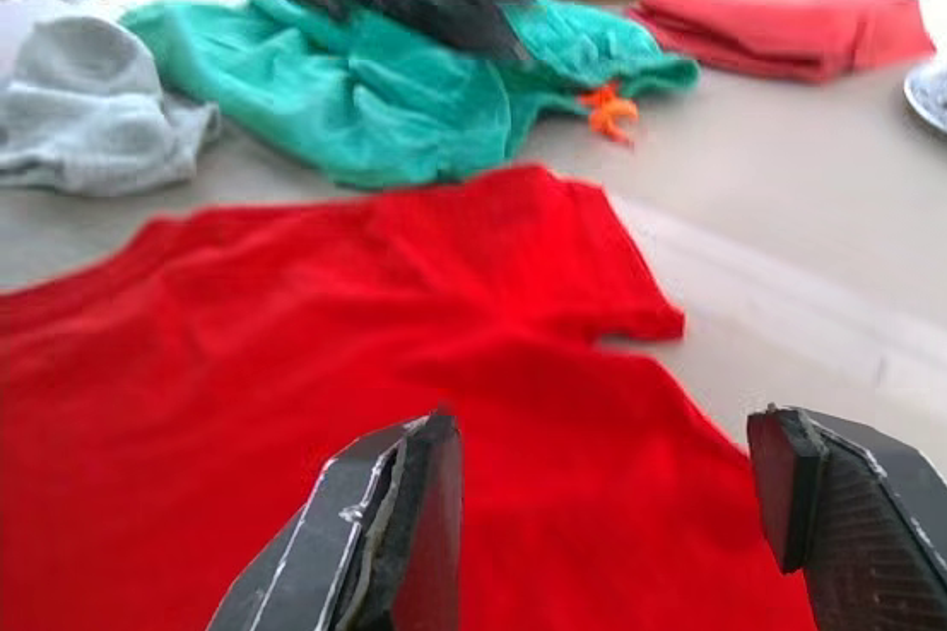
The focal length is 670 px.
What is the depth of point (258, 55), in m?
0.41
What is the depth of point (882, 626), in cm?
6.8
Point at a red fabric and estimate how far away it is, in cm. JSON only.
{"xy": [764, 26], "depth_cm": 48.7}
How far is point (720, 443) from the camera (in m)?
0.21
